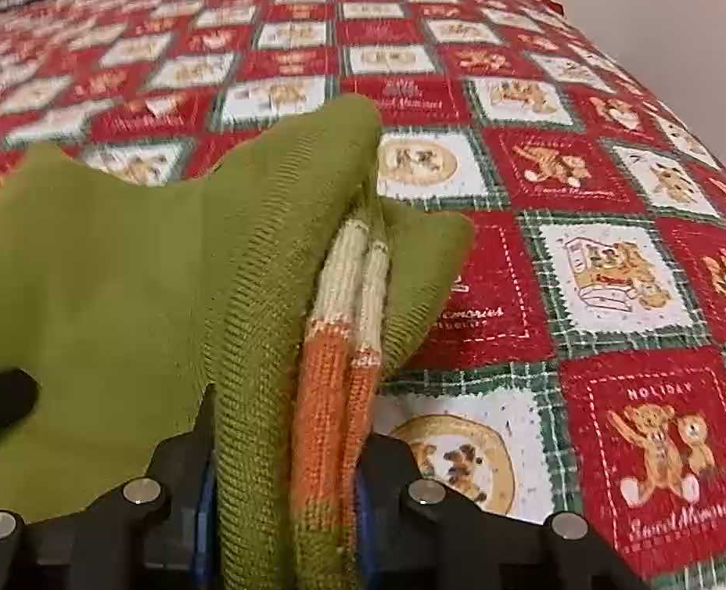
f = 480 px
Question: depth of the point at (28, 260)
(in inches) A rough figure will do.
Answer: 6

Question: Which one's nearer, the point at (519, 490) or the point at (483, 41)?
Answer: point at (519, 490)

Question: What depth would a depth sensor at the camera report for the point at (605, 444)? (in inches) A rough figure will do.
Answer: 6

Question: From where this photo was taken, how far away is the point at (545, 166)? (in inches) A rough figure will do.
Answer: 11

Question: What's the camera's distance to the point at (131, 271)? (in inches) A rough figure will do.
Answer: 6

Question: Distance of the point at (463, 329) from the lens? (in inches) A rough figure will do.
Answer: 8

